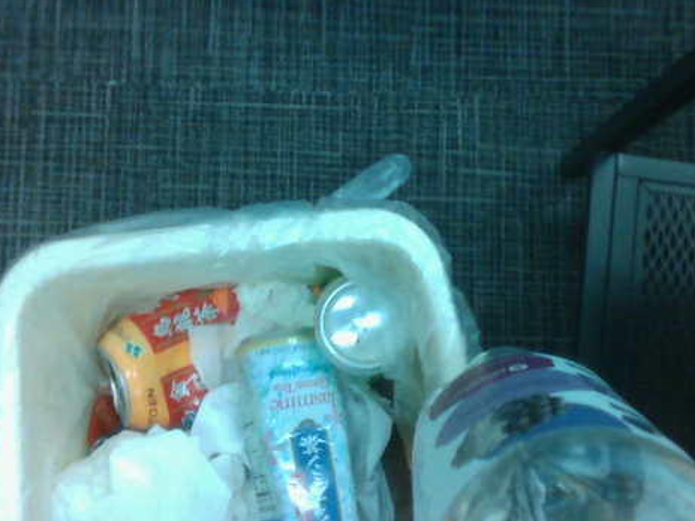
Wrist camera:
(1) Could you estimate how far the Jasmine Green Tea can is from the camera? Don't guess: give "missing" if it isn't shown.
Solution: Roughly 0.501 meters from the viewpoint.
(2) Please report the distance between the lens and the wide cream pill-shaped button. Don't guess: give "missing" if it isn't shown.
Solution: missing
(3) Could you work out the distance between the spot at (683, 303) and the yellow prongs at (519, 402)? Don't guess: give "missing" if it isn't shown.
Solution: missing
